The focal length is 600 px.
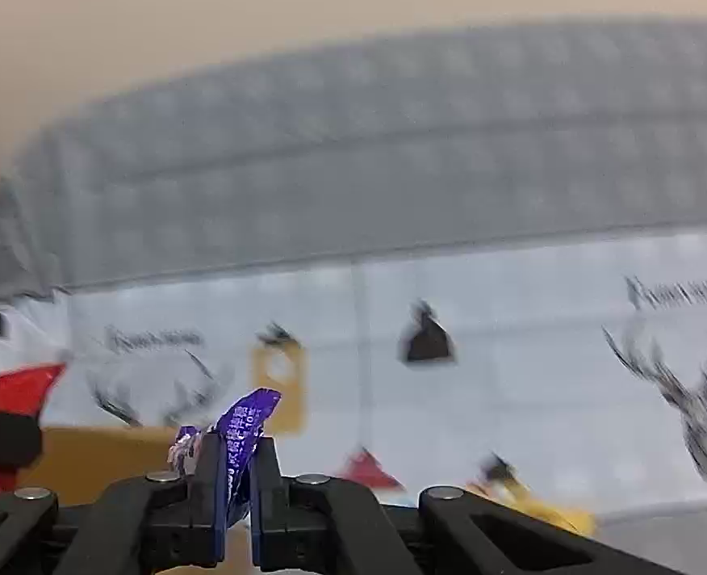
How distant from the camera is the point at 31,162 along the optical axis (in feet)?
2.406

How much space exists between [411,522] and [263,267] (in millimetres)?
621

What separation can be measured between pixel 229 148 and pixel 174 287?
18.2 centimetres

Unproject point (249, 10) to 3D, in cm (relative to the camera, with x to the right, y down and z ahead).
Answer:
(-13.7, -40.3, 80.2)

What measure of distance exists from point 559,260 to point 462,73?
0.238 m

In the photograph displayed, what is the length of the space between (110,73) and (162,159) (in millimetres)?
263

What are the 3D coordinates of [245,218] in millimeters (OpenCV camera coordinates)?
(-126, -82, 701)

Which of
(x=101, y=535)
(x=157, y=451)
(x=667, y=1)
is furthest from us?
(x=667, y=1)

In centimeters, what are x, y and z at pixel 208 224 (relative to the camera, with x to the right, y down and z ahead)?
(-17.2, -7.6, 70.6)

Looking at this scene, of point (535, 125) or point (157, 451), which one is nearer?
point (157, 451)

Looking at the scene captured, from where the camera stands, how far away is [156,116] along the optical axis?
2.344 ft

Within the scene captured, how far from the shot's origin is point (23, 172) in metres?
0.733

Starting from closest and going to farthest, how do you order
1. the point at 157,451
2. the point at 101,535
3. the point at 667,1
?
the point at 101,535 < the point at 157,451 < the point at 667,1

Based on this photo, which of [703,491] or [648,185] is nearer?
[703,491]

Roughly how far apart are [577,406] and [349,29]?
22.43 inches

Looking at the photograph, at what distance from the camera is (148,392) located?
695mm

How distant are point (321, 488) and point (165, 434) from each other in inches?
16.90

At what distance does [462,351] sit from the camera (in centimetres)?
64.2

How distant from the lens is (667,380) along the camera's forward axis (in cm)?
58.7

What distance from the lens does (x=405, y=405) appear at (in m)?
0.638

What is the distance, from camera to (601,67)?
0.645m

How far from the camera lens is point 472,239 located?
0.664 meters

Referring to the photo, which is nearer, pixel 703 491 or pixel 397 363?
pixel 703 491
